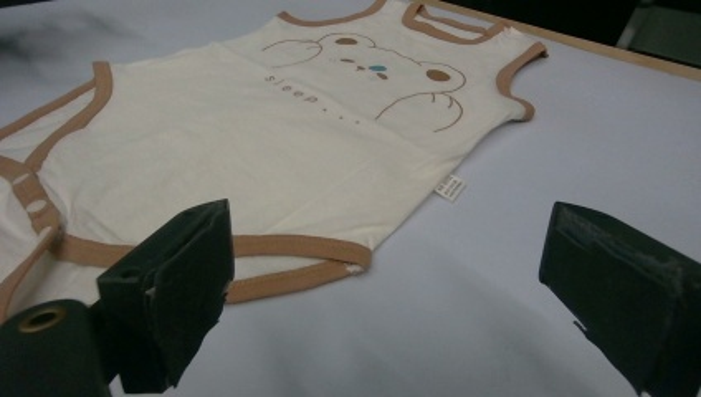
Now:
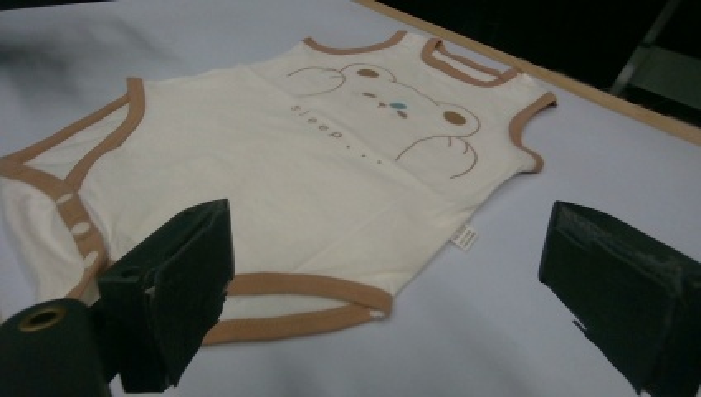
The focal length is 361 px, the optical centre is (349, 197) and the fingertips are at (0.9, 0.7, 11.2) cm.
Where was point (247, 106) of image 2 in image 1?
[218, 80]
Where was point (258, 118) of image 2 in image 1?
[230, 90]
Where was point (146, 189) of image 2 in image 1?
[109, 164]
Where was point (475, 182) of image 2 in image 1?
[460, 133]
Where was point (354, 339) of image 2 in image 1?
[330, 296]
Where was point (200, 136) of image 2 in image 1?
[169, 111]
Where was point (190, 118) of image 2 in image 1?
[159, 95]
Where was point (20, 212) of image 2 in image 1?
out of view
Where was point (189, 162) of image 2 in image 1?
[155, 136]
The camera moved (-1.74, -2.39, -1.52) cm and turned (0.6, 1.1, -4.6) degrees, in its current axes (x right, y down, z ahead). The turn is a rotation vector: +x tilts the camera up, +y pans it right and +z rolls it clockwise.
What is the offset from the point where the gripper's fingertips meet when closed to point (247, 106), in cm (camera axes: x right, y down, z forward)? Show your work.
Match in image 1: (218, 80)
Lens distortion: small
Corrected for the turn = (218, 80) rotated by (-0.6, -1.1, 4.6) degrees = (220, 73)
Shift in y = 73 − 106 = -33 px
Pixels from centre = 73 − 197 = -124 px
Depth = (focal length × move down − pixels from centre × move ahead) ÷ shift = (361 × (-2.39) − (-124) × (-1.52)) ÷ (-33) = (-862.79 − 188.48) ÷ (-33) = -1051.27 ÷ (-33) = 31.9 cm
Right of the camera = (x − centre x) × depth ÷ focal length = (247 − 349) × 31.9 ÷ 361 = -9.0 cm
Down from the camera = (y − centre y) × depth ÷ focal length = (106 − 197) × 31.9 ÷ 361 = -8.0 cm
From the fingertips = (right, down, depth) − fingertips = (-9.0, -8.0, 31.9) − (0.9, 0.7, 11.2) = (-9.9, -8.7, 20.7) cm
If I closed now, would that point be between the fingertips? no
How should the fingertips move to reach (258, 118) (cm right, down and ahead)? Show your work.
Match in image 1: (230, 90)
Lens distortion: small
Corrected for the turn = (230, 90) rotated by (-0.6, -1.1, 4.6) degrees = (232, 84)
Shift in y = 84 − 118 = -34 px
Pixels from centre = 84 − 197 = -113 px
Depth = (focal length × move down − pixels from centre × move ahead) ÷ shift = (361 × (-2.39) − (-113) × (-1.52)) ÷ (-34) = (-862.79 − 171.76) ÷ (-34) = -1034.55 ÷ (-34) = 30.4 cm
Right of the camera = (x − centre x) × depth ÷ focal length = (258 − 349) × 30.4 ÷ 361 = -7.7 cm
Down from the camera = (y − centre y) × depth ÷ focal length = (118 − 197) × 30.4 ÷ 361 = -6.7 cm
From the fingertips = (right, down, depth) − fingertips = (-7.7, -6.7, 30.4) − (0.9, 0.7, 11.2) = (-8.6, -7.4, 19.2) cm
If I closed now, would that point be between the fingertips? no
